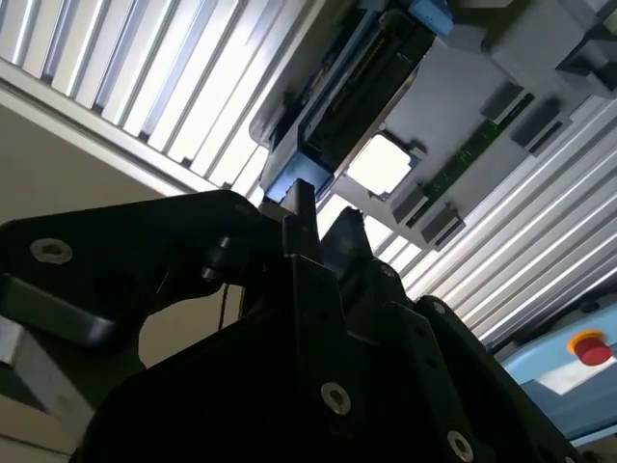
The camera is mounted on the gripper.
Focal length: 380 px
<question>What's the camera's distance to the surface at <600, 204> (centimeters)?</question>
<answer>35.1cm</answer>
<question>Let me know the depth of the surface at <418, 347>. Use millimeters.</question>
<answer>86mm</answer>
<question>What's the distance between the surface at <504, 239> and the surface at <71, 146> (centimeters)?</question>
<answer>41.0cm</answer>
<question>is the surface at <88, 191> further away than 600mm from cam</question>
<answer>nope</answer>
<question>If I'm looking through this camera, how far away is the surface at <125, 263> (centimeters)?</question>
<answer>7.6cm</answer>
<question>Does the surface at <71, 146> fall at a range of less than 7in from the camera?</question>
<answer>nope</answer>
